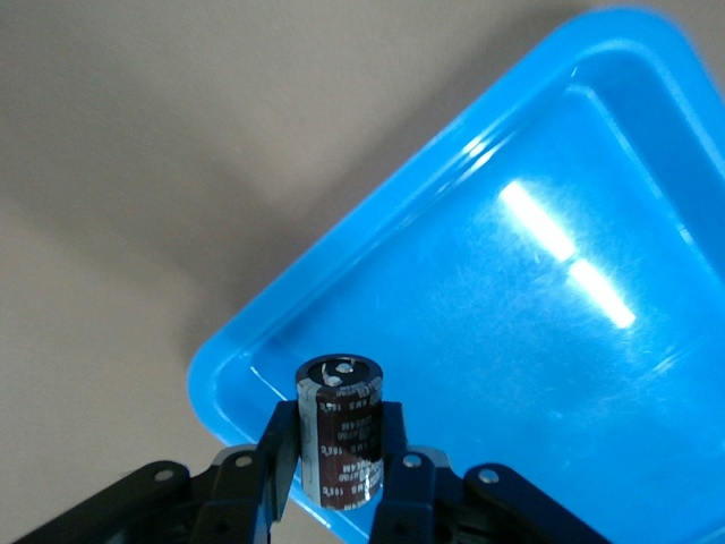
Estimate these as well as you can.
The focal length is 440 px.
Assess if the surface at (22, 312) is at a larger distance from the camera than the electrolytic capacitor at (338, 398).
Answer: yes
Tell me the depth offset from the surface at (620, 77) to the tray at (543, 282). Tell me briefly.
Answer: by 4.6 centimeters
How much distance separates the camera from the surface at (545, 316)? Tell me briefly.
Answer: Looks like 22.6 centimeters.
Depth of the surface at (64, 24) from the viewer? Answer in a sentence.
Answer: I'd say 18.8 centimeters.
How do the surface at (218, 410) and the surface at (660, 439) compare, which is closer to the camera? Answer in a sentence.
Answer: The closer one is the surface at (218, 410).
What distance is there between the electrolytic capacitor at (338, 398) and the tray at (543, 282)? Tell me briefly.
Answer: About 13.3 centimeters apart.
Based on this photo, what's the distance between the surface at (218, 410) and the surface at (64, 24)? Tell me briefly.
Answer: Roughly 18.6 centimeters in a straight line.
